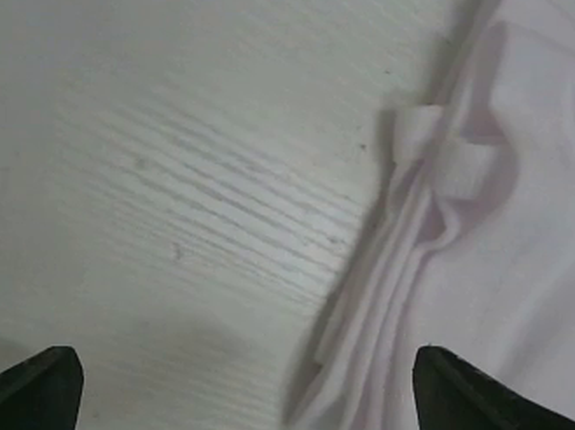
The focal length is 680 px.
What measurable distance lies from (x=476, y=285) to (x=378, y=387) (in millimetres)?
45

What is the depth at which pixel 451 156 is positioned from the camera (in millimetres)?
199

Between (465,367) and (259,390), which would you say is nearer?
(465,367)

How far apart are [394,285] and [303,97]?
0.201 feet

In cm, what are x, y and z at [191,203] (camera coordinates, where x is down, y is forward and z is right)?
(-0.3, 18.1, -2.5)

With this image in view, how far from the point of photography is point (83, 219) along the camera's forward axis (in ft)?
0.552

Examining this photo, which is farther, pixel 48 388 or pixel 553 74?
pixel 553 74

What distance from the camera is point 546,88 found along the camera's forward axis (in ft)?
0.673

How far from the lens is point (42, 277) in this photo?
0.164 meters

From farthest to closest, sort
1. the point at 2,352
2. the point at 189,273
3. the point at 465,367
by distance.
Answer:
the point at 189,273 > the point at 2,352 > the point at 465,367

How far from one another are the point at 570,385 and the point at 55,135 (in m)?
0.179

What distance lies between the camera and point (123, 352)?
17.2 cm

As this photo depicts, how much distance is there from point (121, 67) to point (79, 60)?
0.010m

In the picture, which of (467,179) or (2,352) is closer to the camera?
(2,352)

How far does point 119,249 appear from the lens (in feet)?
0.565

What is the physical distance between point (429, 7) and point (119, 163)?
0.108 m

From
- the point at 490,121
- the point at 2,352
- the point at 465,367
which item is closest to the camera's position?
the point at 465,367

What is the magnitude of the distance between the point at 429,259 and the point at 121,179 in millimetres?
93

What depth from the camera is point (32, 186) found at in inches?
6.43

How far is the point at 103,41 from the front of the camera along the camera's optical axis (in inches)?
6.76

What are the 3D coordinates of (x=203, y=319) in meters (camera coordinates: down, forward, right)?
(0.028, 0.182, -0.023)

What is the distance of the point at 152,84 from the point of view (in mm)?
177

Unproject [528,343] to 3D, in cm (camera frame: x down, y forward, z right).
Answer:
(4.2, 22.2, 7.9)
